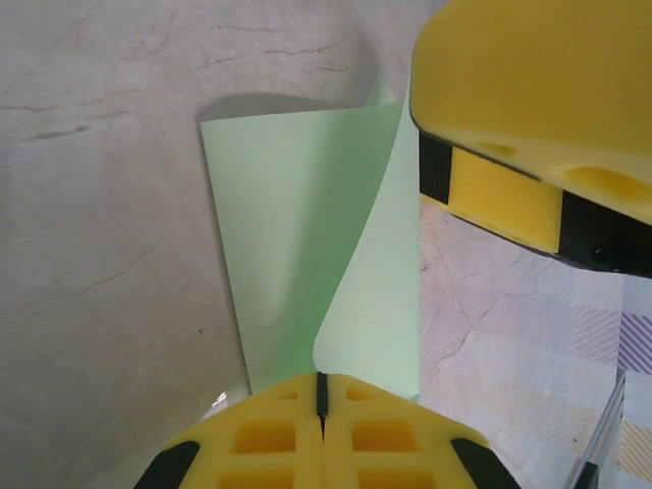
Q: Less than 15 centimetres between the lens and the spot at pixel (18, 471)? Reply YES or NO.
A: YES
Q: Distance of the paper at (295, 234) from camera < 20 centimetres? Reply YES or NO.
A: YES
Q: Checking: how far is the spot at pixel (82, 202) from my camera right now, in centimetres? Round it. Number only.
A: 7
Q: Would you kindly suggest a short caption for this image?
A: Yellow gripper at work on a folded green sheet.
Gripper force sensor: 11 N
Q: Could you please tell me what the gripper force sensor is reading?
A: The gripper force sensor reads 11 N.
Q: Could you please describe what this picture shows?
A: A yellow and black gripper holds the edge of a folded pale green sheet of paper on a light, marble-patterned surface, with another yellow and black device at the upper right and a slim pen-like object at the lower right.
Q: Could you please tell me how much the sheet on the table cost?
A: I'm afraid I can't tell its price from the photo.
